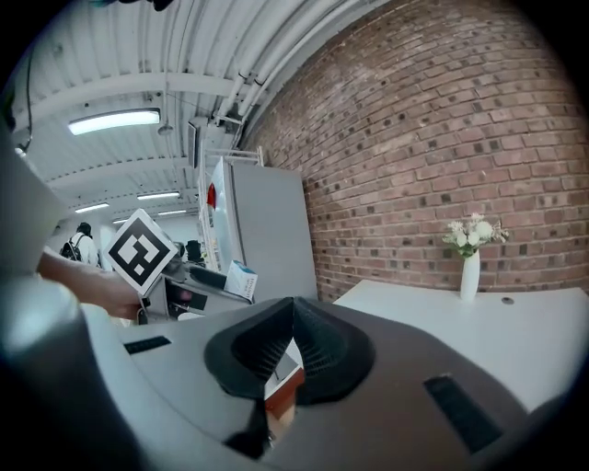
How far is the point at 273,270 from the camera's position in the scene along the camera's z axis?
799mm

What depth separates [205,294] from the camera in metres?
0.15

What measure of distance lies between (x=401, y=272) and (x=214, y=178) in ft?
3.89

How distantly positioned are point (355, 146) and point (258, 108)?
164.9 centimetres

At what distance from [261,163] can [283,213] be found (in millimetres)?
888

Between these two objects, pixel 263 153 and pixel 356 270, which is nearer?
pixel 356 270

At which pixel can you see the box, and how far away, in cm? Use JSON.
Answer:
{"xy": [241, 279], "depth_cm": 19.2}

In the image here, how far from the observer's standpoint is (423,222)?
503 mm

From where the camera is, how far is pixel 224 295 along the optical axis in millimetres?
159

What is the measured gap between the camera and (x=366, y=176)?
0.69 metres

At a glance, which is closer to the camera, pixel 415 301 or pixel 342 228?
pixel 415 301

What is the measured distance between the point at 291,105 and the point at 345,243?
1321 millimetres

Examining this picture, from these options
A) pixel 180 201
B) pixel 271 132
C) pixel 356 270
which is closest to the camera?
pixel 356 270

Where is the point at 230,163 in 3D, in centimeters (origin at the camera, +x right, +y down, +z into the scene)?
(-33.8, -36.5, 66.2)

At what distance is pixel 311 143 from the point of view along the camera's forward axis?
950mm

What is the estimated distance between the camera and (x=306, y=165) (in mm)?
1026

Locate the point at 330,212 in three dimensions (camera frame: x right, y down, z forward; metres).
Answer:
(0.247, -0.128, 0.922)

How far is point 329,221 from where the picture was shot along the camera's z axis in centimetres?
94.2
